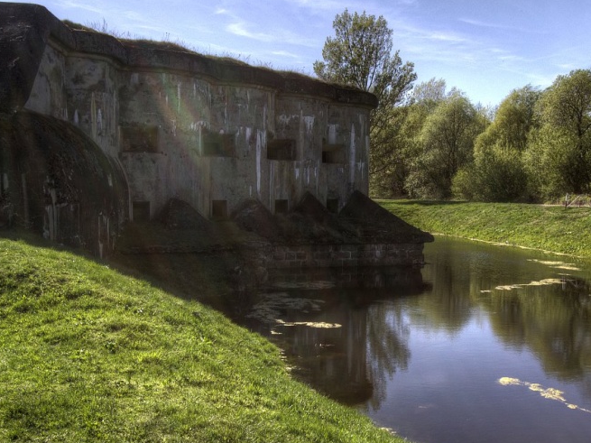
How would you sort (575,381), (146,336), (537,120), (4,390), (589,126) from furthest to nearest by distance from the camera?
1. (537,120)
2. (589,126)
3. (575,381)
4. (146,336)
5. (4,390)

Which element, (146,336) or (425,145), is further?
(425,145)

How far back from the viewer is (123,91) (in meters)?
19.5

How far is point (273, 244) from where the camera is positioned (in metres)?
22.4

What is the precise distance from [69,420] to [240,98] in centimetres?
1740

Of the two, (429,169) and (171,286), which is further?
(429,169)

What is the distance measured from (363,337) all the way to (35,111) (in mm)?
9319

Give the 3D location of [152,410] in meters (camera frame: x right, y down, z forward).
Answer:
(-1.56, 2.07, 6.58)

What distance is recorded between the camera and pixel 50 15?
15.7 meters

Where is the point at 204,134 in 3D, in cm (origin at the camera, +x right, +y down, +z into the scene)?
(-316, -301, 2144)

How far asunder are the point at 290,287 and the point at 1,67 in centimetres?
1025

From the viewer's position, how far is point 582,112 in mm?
43830

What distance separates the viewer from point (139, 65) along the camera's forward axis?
19513 millimetres

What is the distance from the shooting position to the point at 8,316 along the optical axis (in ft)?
28.5

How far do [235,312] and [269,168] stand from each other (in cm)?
972

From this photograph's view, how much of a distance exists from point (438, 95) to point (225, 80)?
55.4 metres

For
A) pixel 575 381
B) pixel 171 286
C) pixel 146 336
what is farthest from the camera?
pixel 171 286

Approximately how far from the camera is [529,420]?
30.1 ft

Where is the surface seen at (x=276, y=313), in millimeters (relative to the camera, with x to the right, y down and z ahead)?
(-491, 2421, 15799)

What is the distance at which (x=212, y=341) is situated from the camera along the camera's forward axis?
10188mm

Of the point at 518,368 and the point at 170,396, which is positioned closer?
the point at 170,396

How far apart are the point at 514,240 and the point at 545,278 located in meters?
12.5

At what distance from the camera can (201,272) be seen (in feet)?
55.5
